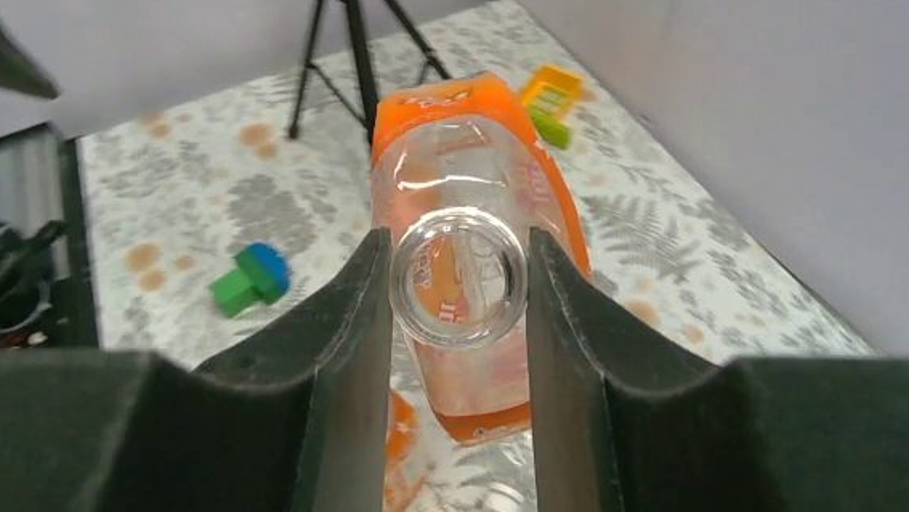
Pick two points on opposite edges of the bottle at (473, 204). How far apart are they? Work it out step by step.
True size ~ 10.4 cm
Endpoints: (447, 83), (522, 429)
Apparent size = sqrt((522 - 447)**2 + (429 - 83)**2) = 354 px
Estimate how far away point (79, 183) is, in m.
0.830
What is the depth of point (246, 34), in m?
0.956
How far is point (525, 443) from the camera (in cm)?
58.5
